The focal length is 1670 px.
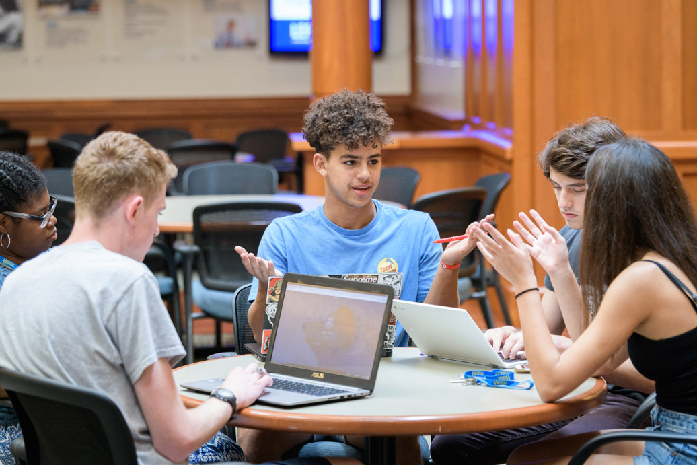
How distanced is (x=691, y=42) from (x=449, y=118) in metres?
5.80

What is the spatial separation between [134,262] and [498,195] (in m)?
5.61

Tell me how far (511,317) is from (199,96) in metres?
9.51

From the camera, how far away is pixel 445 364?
4164mm

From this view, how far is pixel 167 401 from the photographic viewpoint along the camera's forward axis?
10.1 ft

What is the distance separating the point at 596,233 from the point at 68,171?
6349 millimetres

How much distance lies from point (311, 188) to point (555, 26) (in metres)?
2.64

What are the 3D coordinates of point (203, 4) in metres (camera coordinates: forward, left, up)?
(18.97, 1.65, 2.59)

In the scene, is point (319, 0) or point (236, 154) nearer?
point (319, 0)

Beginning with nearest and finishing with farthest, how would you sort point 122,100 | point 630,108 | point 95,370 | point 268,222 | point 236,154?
point 95,370 → point 268,222 → point 630,108 → point 236,154 → point 122,100

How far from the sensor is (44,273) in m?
3.09

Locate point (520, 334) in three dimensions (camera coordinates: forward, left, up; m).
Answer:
(4.33, -0.45, -0.27)

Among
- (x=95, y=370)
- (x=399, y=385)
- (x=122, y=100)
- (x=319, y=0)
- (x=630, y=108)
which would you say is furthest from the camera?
(x=122, y=100)

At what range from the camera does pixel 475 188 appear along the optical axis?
8330 mm

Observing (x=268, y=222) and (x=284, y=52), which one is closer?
(x=268, y=222)

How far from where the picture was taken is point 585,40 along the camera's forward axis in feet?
31.8

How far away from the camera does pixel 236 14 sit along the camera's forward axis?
19.1 m

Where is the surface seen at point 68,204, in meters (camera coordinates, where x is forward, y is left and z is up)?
(7.80, 1.31, 0.13)

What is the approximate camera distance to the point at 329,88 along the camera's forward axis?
1233 cm

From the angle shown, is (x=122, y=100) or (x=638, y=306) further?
(x=122, y=100)

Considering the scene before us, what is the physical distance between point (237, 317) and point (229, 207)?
8.17 ft

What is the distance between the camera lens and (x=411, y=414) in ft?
10.9

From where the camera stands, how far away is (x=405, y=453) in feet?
14.5
